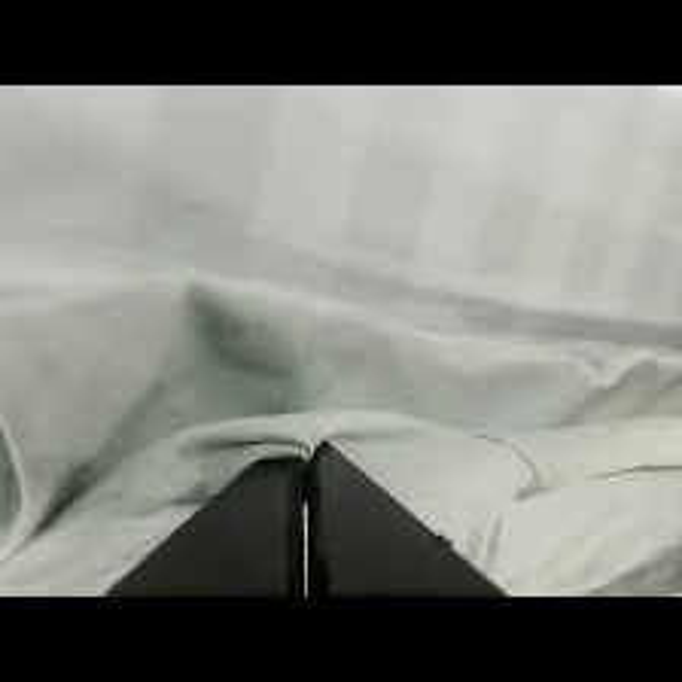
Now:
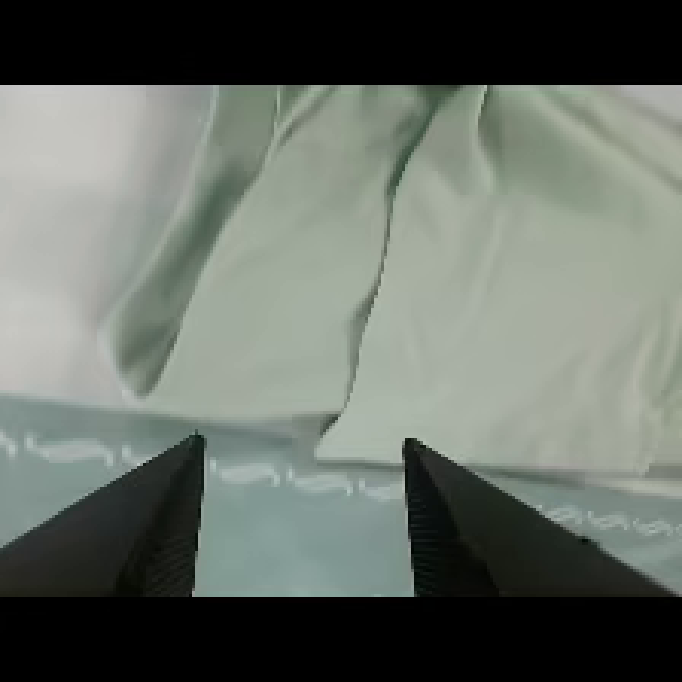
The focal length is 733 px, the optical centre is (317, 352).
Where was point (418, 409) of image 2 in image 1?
out of view
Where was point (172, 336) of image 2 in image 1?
out of view
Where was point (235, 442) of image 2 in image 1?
out of view
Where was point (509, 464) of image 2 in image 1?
out of view
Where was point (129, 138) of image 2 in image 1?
out of view
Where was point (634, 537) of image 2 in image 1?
out of view
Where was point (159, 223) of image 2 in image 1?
out of view
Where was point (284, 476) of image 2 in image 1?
out of view
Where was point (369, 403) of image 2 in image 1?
out of view
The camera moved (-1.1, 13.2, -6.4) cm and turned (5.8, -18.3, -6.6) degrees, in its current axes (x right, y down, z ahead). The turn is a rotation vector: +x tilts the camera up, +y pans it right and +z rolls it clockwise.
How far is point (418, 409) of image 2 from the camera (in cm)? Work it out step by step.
Same point in image 1: out of view, so can't triangulate
Depth by eye ≈ 32.7 cm
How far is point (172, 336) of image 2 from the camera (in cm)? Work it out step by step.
Same point in image 1: out of view, so can't triangulate
Depth by eye ≈ 27.4 cm
